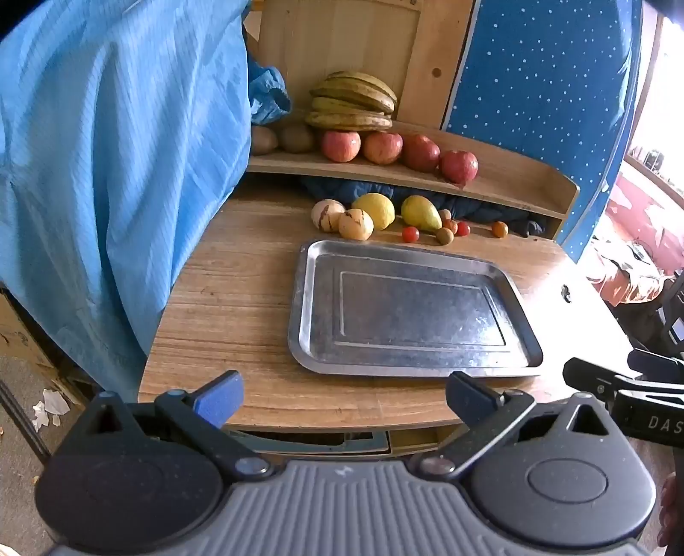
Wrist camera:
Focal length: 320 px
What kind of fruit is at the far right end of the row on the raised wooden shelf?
A red apple
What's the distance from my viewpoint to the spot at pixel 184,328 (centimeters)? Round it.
29 centimetres
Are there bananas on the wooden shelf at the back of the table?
Yes, there are bananas on the shelf.
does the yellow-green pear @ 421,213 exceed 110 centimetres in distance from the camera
no
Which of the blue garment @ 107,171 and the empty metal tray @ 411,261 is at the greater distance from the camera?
the empty metal tray
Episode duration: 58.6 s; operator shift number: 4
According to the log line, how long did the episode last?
The episode lasted 58.6 s.
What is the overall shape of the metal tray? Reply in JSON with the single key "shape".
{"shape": "rectangular with rounded corners"}
